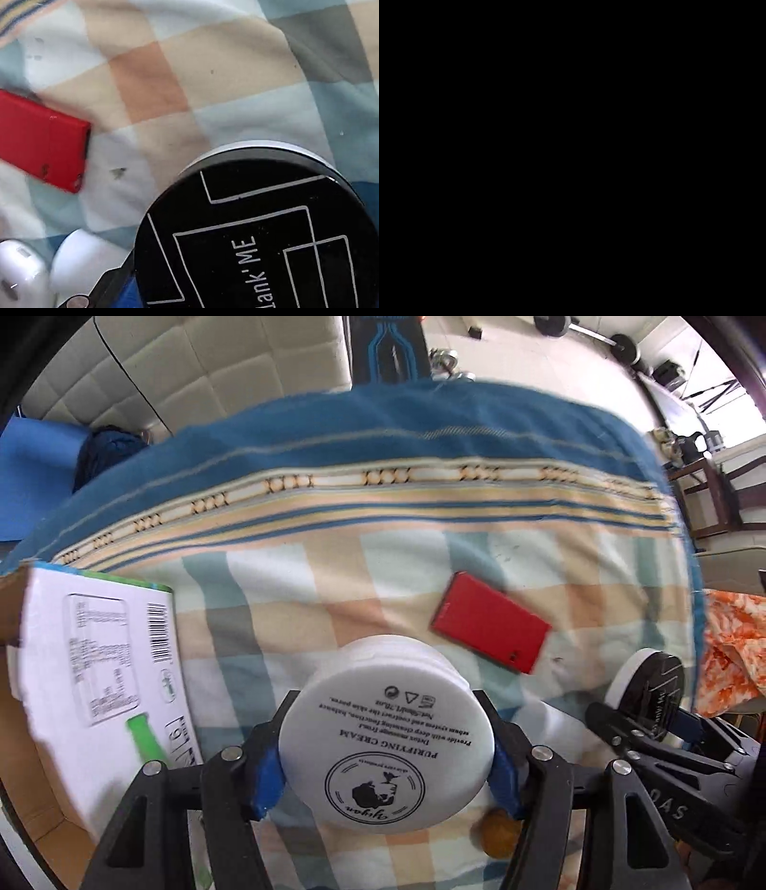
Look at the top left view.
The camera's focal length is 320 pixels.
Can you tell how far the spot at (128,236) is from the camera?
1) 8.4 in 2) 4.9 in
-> 2
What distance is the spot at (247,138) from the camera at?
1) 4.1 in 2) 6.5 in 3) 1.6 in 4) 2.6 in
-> 1
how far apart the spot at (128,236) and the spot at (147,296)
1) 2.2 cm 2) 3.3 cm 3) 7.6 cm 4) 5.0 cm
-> 2
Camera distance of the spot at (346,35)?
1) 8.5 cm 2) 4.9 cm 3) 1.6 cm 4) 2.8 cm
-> 1
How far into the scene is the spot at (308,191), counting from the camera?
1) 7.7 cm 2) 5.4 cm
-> 1
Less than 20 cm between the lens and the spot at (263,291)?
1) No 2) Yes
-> 2
